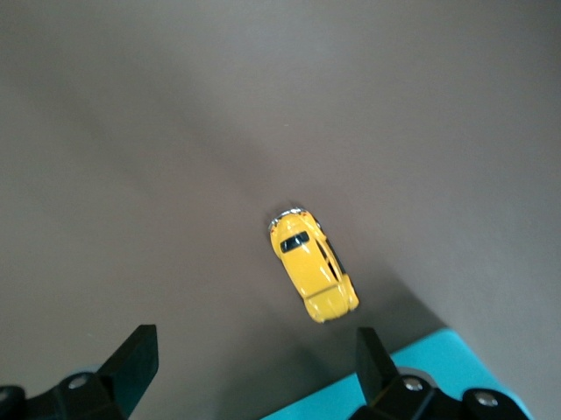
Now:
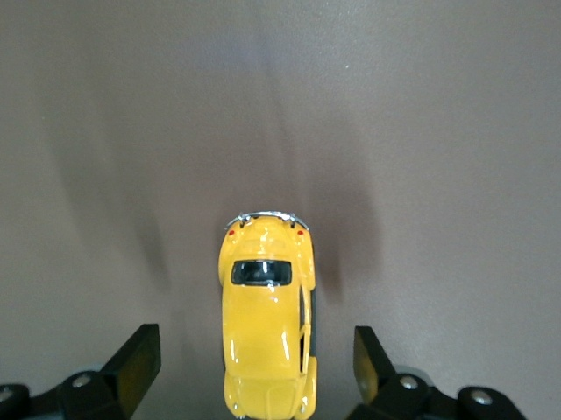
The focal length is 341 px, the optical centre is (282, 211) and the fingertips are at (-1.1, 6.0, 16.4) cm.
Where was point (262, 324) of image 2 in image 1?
[305, 264]
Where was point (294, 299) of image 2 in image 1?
[315, 247]
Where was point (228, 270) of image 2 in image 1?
[279, 249]
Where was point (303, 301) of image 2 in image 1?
[321, 246]
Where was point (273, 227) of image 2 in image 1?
[291, 218]
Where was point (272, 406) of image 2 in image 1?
[334, 306]
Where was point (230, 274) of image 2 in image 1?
[280, 250]
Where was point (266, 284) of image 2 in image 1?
[300, 246]
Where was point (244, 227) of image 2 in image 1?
[277, 226]
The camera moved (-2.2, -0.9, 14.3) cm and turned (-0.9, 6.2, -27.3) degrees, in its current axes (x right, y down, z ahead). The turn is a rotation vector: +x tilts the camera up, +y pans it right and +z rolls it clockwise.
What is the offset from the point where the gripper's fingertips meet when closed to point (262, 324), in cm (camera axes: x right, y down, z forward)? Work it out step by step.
Match in image 1: (305, 264)
Lens distortion: small
Corrected for the turn = (305, 264) rotated by (0.9, -6.2, 27.3) degrees = (244, 255)
Disparity in y = 255 - 324 = -69 px
Pixels from centre = 255 - 211 = 44 px
Depth = (focal length · move down - pixels from centre · move ahead) / disparity = (341 · (-0.9) - 44 · 14.3) / (-69) = (-306.9 - 629.2) / (-69) = -936.1 / (-69) = 13.6 cm
Right of the camera = (x - centre x) · depth / focal length = (262 - 282) · 13.6 / 341 = -0.8 cm
Down from the camera = (y - centre y) · depth / focal length = (324 - 211) · 13.6 / 341 = 4.5 cm
From the fingertips = (right, down, depth) - fingertips = (-0.8, 4.5, 13.6) - (-1.1, 6.0, 16.4) = (0.3, -1.5, -2.8) cm
Between the fingers? maybe
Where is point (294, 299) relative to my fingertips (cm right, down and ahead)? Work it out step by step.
Match in image 1: (315, 247)
Lens distortion: small
Corrected for the turn = (315, 247) rotated by (0.9, -6.2, 27.3) degrees = (261, 244)
Disparity in y = 244 - 299 = -55 px
Pixels from centre = 244 - 211 = 33 px
Depth = (focal length · move down - pixels from centre · move ahead) / disparity = (341 · (-0.9) - 33 · 14.3) / (-55) = (-306.9 - 471.9) / (-55) = -778.8 / (-55) = 14.2 cm
Right of the camera = (x - centre x) · depth / focal length = (294 - 282) · 14.2 / 341 = 0.5 cm
Down from the camera = (y - centre y) · depth / focal length = (299 - 211) · 14.2 / 341 = 3.7 cm
From the fingertips = (right, down, depth) - fingertips = (0.5, 3.7, 14.2) - (-1.1, 6.0, 16.4) = (1.6, -2.3, -2.2) cm
Between the fingers? no
